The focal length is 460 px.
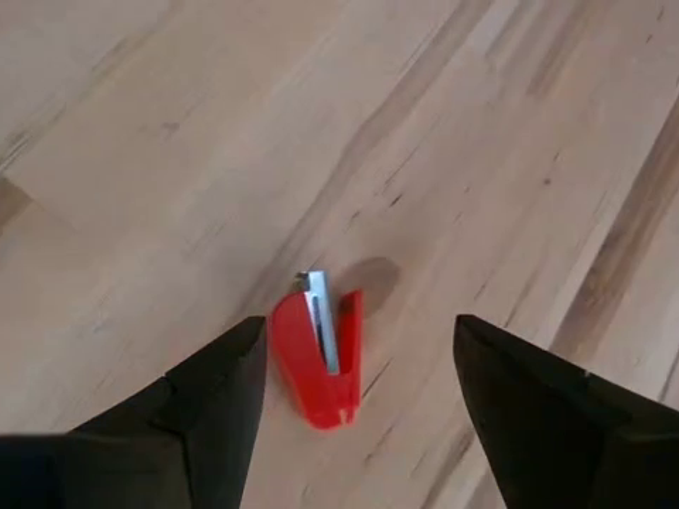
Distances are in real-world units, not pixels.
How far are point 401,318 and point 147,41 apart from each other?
128 millimetres

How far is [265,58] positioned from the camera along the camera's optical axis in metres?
0.164

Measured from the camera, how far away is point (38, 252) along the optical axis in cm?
13.3

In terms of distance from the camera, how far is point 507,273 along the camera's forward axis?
0.165 metres

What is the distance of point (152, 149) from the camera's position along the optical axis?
0.148 meters

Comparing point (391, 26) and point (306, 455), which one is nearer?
point (306, 455)

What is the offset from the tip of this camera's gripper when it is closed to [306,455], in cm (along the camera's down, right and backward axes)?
(4.1, -1.7, -2.8)

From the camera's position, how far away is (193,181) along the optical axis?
148 mm

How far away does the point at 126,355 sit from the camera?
0.434ft

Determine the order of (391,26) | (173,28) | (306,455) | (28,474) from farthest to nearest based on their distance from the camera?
(391,26) → (173,28) → (306,455) → (28,474)

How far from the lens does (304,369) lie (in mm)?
128

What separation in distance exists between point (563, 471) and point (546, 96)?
16.2 centimetres

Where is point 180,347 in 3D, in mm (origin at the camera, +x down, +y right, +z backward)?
(28, -48, -136)

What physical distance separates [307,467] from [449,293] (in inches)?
2.86

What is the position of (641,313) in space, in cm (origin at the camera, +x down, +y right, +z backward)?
(2.2, 11.3, -17.4)

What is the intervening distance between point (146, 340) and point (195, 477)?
8.2 centimetres

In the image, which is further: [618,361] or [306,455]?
[618,361]

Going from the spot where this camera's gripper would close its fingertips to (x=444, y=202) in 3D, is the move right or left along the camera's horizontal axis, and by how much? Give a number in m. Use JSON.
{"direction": "right", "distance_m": 0.031}

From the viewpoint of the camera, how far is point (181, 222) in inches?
5.68

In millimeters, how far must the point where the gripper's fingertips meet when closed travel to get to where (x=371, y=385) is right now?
43

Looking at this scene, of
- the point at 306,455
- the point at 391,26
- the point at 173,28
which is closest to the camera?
the point at 306,455

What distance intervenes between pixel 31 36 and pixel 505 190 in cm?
17.2

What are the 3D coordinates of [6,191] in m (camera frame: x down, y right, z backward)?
(-0.019, -0.101, -0.135)

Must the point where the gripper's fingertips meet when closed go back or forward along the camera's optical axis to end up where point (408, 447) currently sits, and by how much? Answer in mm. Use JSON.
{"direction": "forward", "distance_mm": 35}

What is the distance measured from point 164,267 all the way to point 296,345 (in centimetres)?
4.9

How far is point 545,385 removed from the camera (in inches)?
2.81

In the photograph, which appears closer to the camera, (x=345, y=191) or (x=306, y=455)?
(x=306, y=455)
